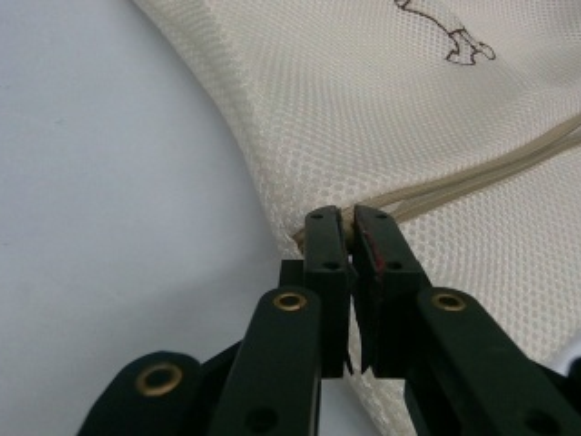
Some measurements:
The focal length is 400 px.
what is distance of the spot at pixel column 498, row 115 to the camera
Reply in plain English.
Along the camera's viewing axis, the spot at pixel column 498, row 115 is 21.7 centimeters out.

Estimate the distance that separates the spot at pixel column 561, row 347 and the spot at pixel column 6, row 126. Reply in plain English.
The real-world distance between the spot at pixel column 561, row 347 and the spot at pixel column 6, row 126 is approximately 25.5 centimeters.

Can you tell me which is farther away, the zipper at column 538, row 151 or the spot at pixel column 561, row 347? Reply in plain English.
When the zipper at column 538, row 151 and the spot at pixel column 561, row 347 are compared by camera distance, the farther is the zipper at column 538, row 151.

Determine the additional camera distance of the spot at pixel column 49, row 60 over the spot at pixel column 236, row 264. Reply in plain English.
The difference in camera distance, the spot at pixel column 49, row 60 minus the spot at pixel column 236, row 264, is 3.9 centimeters.

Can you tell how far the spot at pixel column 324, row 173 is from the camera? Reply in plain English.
The camera sees the spot at pixel column 324, row 173 at a depth of 16.3 centimeters.

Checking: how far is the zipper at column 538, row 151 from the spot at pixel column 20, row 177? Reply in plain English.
The real-world distance between the zipper at column 538, row 151 and the spot at pixel column 20, row 177 is approximately 25.2 centimeters.

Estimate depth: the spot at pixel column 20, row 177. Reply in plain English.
The distance from the camera to the spot at pixel column 20, row 177 is 16.2 centimeters.

